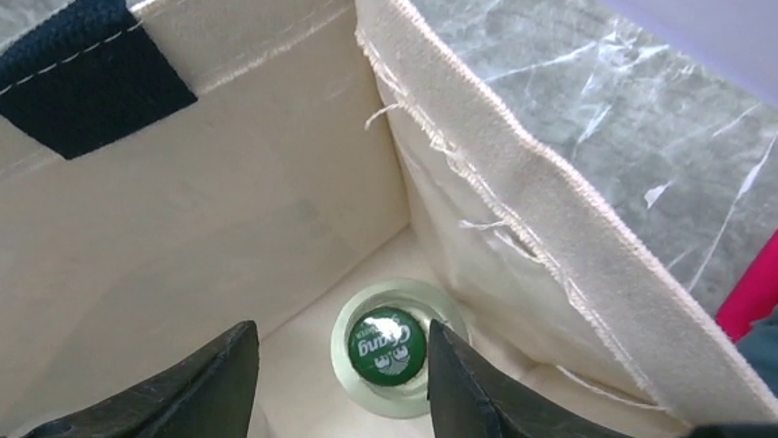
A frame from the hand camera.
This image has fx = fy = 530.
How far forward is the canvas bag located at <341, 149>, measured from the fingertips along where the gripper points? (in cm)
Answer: 7.3 centimeters
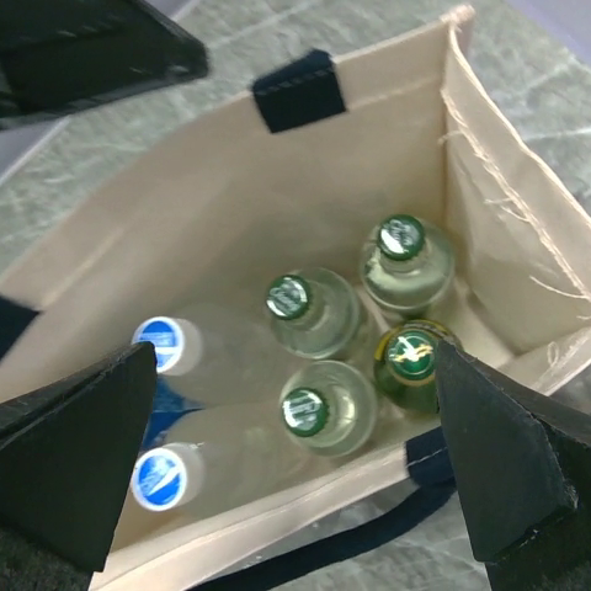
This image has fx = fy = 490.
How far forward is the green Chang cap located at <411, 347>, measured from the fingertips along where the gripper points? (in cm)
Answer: 5.5 centimeters
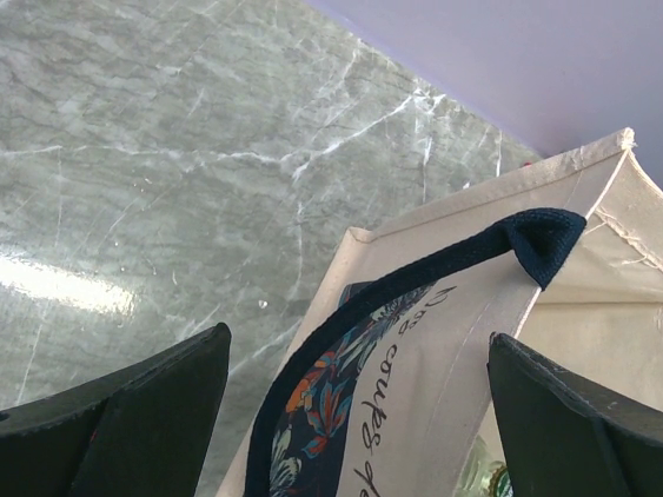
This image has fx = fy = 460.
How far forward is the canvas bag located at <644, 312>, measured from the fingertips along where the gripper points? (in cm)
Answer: 9.5 centimeters
